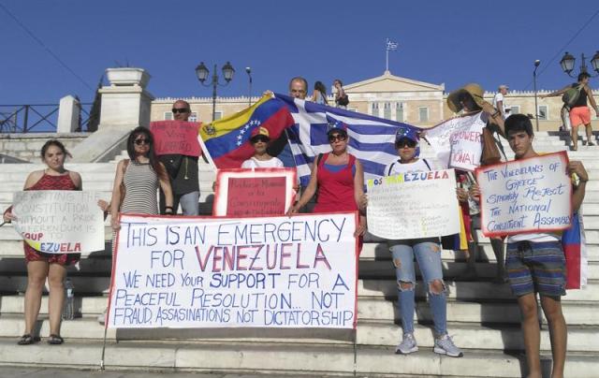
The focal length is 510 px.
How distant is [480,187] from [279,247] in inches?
71.4

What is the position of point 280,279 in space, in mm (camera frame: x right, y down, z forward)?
(-170, 803, 4492)

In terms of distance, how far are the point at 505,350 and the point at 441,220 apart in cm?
124

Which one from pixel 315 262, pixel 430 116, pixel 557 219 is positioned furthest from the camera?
pixel 430 116

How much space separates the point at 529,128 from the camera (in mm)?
3922

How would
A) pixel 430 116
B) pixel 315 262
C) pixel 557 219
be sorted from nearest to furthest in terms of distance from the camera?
pixel 557 219
pixel 315 262
pixel 430 116

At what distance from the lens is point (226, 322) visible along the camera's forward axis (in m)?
4.46

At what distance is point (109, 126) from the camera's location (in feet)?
38.1

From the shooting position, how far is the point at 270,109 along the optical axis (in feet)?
21.6

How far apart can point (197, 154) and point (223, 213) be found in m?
0.95

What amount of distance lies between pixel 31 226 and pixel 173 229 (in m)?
1.36

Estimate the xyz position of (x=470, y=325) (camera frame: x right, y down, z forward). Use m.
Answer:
(1.57, 1.25, 4.65)

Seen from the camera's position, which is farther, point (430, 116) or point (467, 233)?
point (430, 116)

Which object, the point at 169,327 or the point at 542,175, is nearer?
the point at 542,175

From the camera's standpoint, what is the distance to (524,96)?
206ft

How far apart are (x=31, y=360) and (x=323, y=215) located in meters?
2.86

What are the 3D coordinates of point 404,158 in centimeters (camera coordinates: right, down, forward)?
(97, -28, 464)

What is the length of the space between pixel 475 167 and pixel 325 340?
2092 millimetres

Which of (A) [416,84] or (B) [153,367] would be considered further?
(A) [416,84]

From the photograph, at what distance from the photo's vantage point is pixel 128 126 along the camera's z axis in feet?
37.6

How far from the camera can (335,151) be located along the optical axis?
486cm

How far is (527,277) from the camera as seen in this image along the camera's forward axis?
3.77 m

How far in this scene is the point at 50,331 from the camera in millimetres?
4676
